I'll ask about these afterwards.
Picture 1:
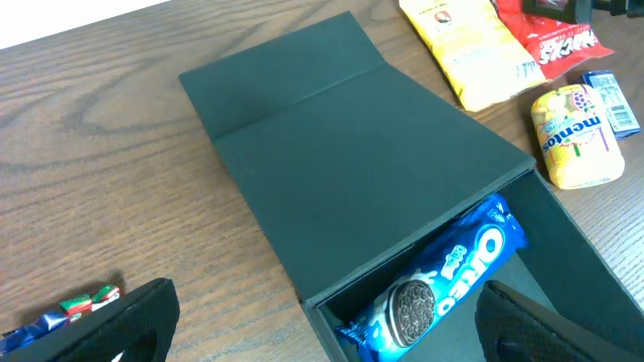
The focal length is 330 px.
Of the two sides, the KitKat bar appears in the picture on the right.
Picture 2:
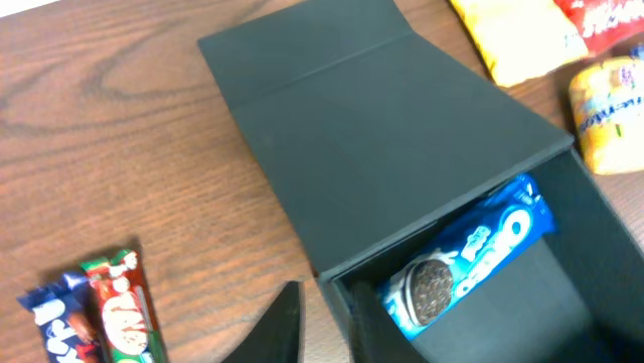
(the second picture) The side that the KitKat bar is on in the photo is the left.
